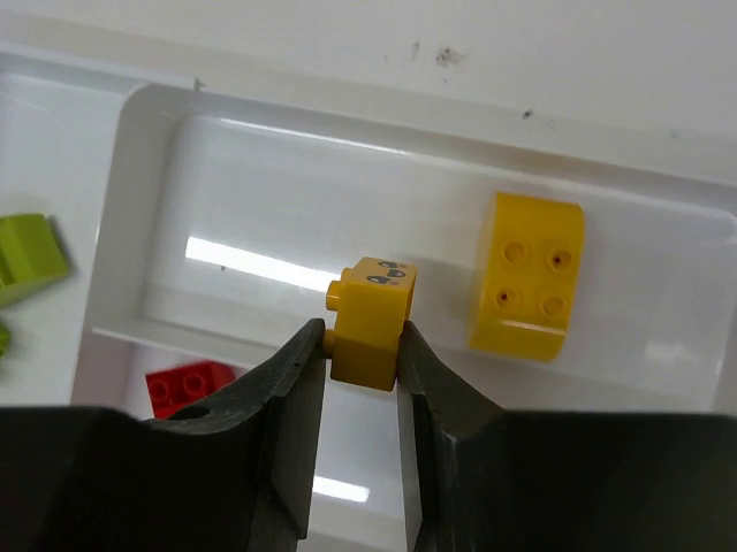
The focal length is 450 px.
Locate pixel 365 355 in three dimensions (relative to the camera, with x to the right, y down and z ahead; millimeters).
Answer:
(-4, 25, 135)

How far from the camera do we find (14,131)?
0.217 m

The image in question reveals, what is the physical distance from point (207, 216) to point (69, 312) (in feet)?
0.278

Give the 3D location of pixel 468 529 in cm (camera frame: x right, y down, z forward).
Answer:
(0.9, 2.6, 4.5)

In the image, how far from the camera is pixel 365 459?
0.204 meters

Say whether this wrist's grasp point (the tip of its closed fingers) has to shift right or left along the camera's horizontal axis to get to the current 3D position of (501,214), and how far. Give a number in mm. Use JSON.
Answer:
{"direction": "right", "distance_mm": 50}

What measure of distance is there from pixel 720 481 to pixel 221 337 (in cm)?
20.2

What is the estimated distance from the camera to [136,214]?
0.198 meters

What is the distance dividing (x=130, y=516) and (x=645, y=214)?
0.209 metres

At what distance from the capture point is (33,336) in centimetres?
21.9

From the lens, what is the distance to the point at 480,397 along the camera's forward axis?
0.277 ft

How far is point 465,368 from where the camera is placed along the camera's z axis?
19.9cm

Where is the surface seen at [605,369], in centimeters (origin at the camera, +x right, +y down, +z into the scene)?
(9.8, 4.2, 19.4)

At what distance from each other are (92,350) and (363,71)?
167mm

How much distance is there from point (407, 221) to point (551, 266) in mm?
68

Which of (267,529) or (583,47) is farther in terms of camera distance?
(583,47)

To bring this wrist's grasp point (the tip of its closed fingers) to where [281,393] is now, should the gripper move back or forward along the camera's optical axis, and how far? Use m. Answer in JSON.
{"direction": "back", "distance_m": 0.064}

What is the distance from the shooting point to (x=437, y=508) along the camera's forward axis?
0.062 m

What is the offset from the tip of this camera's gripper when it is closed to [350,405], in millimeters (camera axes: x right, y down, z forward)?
(-7, 41, 55)

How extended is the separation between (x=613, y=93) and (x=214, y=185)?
0.595 ft

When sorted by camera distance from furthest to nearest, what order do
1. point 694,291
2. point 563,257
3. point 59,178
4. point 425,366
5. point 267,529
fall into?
point 59,178, point 694,291, point 563,257, point 425,366, point 267,529

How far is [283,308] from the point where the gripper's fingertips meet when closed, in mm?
68

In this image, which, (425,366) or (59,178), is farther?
(59,178)

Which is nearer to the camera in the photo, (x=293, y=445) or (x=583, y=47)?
(x=293, y=445)

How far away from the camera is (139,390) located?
0.696 ft

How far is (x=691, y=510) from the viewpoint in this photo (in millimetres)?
30

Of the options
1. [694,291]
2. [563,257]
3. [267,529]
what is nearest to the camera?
[267,529]
